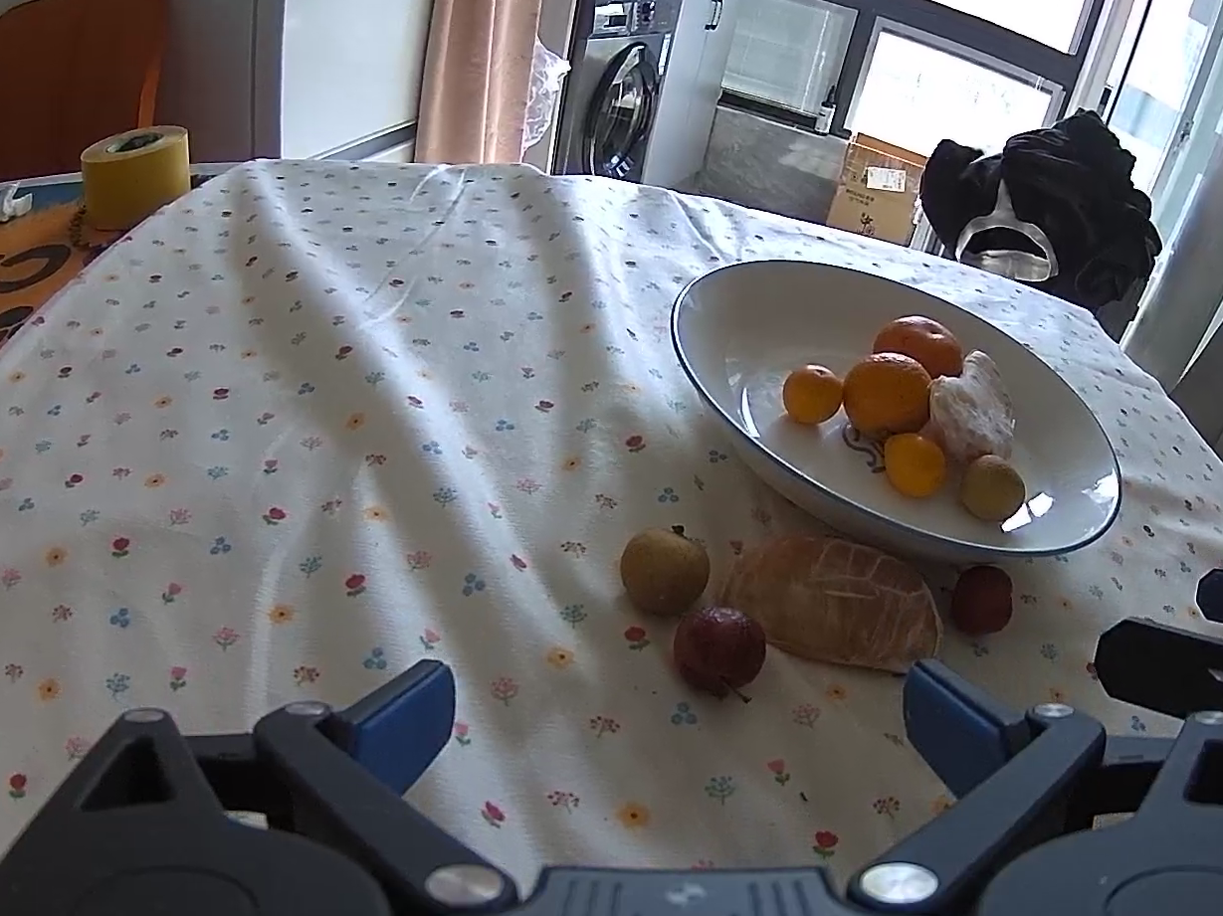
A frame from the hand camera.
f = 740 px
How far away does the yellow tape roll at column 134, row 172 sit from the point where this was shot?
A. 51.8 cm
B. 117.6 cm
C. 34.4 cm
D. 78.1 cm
C. 34.4 cm
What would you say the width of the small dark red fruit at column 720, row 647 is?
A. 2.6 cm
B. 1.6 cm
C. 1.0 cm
A. 2.6 cm
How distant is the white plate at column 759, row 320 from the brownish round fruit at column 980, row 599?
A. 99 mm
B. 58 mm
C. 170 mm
C. 170 mm
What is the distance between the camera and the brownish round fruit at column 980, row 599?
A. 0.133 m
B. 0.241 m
B. 0.241 m
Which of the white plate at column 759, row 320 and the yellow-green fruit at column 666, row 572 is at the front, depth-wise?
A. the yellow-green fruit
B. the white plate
A. the yellow-green fruit
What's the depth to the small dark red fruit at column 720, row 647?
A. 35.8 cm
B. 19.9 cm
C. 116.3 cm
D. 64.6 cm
B. 19.9 cm
